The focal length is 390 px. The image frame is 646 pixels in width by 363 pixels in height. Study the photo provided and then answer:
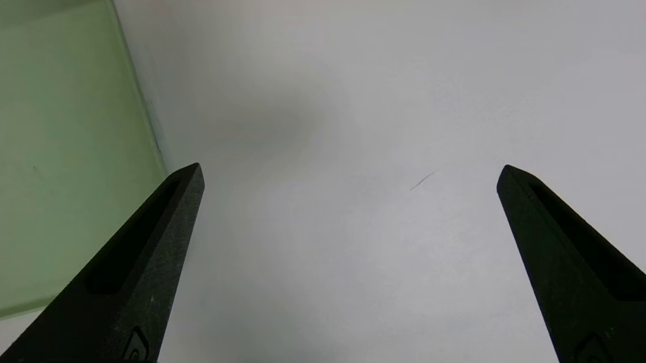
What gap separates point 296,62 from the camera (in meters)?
0.31

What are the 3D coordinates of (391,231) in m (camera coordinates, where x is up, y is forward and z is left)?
(-0.042, 0.321, -0.056)

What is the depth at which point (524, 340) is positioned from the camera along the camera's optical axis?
1.076 feet

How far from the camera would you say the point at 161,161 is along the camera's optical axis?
1.035 ft

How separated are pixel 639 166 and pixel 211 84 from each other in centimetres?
35.3

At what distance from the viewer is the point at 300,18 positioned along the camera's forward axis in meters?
0.31

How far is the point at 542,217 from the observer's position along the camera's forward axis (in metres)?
0.09

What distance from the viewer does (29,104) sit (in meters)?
0.31

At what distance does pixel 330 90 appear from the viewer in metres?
0.31

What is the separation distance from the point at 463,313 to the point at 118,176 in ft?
1.02

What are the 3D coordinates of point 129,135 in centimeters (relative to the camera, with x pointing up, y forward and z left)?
(3.8, 31.5, 15.9)

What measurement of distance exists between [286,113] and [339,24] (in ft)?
0.27

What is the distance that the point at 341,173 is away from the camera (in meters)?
0.32

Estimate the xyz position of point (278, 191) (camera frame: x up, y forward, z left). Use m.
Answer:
(-0.008, 0.318, 0.037)

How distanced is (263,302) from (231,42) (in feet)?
0.71

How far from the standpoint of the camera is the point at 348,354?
12.96 inches

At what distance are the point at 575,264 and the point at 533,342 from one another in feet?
1.00

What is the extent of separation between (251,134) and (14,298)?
0.25 metres
